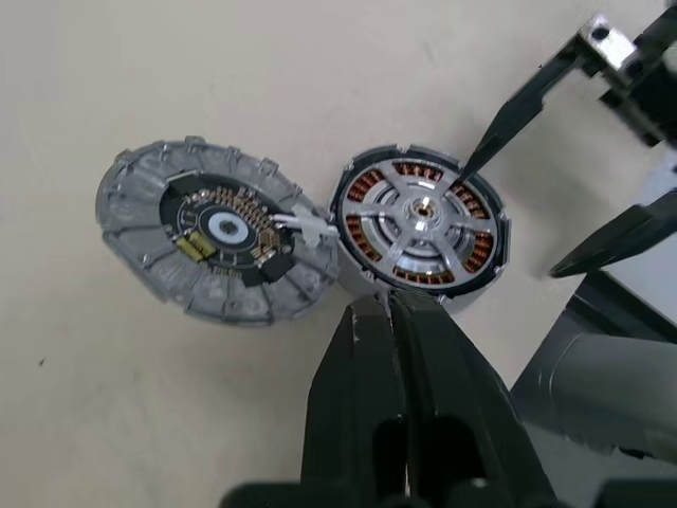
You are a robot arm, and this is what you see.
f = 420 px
**Question:** Guess how far the spot at pixel column 410, row 68 is from the lens. (Unit: inches)
**Answer:** approx. 11.9 in

**Question:** Is the spot at pixel column 547, row 223 set back farther from the camera than the grey lid near column 223, row 243? Answer yes or no.
**Answer:** yes

**Question:** Is the spot at pixel column 383, row 214 located more distant from the camera compared to the spot at pixel column 652, row 344? Answer yes or no.
**Answer:** no

**Question:** I want to know how far the housing near column 418, row 227 is from the camera. (Unit: inches)
**Answer:** approx. 7.9 in

**Question:** In this picture, how far from the camera is the spot at pixel column 407, row 301 in inches?
**Answer:** approx. 3.3 in

